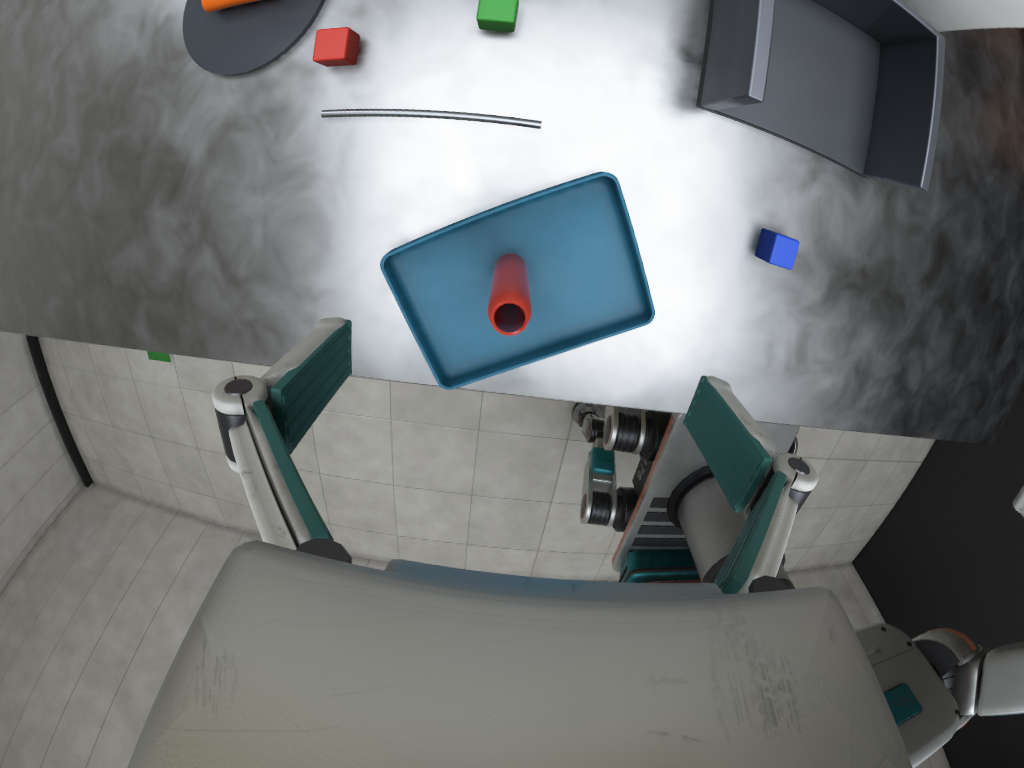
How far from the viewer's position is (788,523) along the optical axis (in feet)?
0.34

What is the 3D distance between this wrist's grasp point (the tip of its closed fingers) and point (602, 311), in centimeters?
18.0

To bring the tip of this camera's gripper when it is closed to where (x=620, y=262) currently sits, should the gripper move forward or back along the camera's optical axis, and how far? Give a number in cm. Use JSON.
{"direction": "forward", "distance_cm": 14.0}

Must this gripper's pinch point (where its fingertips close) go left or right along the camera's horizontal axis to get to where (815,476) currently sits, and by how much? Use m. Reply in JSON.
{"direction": "right", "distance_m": 0.091}

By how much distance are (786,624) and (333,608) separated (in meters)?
0.06

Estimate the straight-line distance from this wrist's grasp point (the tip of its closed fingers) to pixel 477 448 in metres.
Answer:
1.32

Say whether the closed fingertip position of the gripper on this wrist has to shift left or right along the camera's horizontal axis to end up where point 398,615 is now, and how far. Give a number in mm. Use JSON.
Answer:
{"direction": "left", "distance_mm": 20}

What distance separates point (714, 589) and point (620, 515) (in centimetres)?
94.4

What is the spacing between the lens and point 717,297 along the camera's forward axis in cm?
32.6

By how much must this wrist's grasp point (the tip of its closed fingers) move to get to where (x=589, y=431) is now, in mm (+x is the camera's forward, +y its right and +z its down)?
(926, 193, 127)

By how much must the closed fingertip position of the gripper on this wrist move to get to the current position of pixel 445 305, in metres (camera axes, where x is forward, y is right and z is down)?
(0.157, -0.058, -0.056)

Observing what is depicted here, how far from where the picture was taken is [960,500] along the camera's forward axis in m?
1.26

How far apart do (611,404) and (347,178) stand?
28.7cm

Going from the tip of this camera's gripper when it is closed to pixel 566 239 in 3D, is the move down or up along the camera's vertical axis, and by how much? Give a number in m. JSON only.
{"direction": "up", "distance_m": 0.101}

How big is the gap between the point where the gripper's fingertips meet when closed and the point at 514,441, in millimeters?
1294

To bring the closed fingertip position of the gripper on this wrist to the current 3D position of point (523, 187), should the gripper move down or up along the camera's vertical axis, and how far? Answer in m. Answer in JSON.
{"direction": "up", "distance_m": 0.136}

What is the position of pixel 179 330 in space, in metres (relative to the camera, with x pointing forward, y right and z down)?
(0.339, -0.329, -0.053)

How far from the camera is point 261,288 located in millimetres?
322

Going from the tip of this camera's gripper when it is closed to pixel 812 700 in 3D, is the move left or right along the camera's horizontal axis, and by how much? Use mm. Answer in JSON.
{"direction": "right", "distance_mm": 33}

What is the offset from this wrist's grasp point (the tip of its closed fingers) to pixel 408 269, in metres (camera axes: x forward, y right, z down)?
(0.143, -0.085, -0.082)
